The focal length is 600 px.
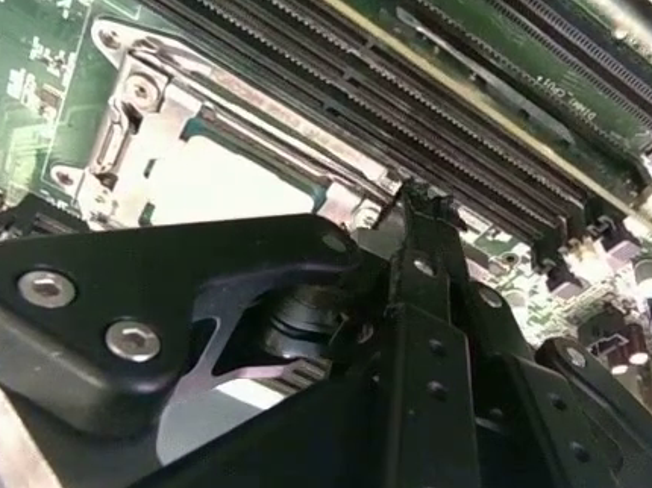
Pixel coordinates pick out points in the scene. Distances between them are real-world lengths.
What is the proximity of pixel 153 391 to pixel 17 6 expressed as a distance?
0.421 ft

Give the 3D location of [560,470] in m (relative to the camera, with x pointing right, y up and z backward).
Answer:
(0.030, -0.029, -0.073)

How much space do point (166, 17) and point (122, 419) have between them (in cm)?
10.8

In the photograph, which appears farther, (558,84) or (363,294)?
(558,84)

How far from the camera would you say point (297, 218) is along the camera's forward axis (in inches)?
4.48

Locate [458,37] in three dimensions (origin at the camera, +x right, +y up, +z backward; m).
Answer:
(0.030, 0.047, -0.135)

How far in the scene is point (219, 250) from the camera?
95 mm

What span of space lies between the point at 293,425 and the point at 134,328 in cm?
2.3

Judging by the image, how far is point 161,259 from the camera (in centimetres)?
8.7

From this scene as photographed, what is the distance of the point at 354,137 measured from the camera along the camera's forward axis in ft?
0.521

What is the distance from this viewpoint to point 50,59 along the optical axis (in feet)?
0.541

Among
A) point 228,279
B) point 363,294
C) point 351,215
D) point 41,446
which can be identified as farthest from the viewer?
point 351,215

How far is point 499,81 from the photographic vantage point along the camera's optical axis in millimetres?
137

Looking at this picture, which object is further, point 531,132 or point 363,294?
point 531,132

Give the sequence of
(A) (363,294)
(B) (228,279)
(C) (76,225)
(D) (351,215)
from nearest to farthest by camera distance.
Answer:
(B) (228,279), (A) (363,294), (D) (351,215), (C) (76,225)

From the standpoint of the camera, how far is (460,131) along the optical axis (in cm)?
15.1

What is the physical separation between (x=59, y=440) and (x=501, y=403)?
6.2 centimetres

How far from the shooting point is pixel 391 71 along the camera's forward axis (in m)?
0.143

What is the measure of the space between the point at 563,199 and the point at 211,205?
99 millimetres

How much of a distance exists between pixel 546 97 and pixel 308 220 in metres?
0.070

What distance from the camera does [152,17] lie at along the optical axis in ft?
0.492

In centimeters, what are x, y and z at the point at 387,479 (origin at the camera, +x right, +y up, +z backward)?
(0.7, -2.5, -6.4)
